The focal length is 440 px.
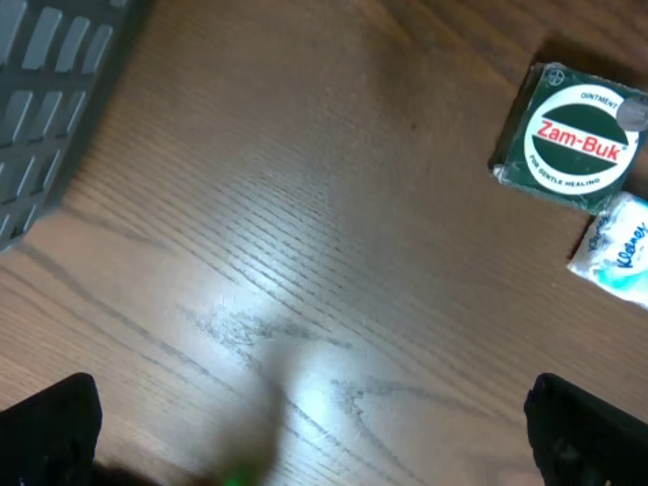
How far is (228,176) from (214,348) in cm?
12.4

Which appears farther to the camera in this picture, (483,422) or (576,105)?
(483,422)

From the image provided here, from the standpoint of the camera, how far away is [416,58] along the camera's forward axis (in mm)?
254

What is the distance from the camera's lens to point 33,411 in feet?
0.249

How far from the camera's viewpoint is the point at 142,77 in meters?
0.272

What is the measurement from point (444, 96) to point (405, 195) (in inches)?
2.41

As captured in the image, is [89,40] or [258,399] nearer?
[89,40]

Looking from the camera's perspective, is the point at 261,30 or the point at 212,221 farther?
the point at 212,221

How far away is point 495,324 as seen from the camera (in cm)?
28.9

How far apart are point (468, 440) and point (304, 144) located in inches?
9.16

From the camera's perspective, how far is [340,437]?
0.323 metres

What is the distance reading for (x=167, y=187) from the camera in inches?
11.35

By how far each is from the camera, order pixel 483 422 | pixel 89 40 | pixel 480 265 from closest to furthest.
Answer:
pixel 89 40 → pixel 480 265 → pixel 483 422

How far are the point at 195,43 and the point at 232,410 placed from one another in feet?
0.832

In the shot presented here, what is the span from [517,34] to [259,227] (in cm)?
18.6

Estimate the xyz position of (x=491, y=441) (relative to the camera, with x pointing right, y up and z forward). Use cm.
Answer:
(11.7, -13.9, 31.1)

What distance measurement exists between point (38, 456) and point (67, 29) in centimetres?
18.0

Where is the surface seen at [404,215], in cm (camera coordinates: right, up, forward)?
(5.0, 1.7, 27.7)

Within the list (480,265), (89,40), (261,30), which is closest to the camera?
(89,40)

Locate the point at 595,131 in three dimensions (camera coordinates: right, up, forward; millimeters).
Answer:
(140, 57, 231)

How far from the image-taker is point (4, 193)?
214 mm

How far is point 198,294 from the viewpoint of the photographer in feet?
1.002

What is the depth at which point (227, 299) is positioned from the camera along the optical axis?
30.5 cm
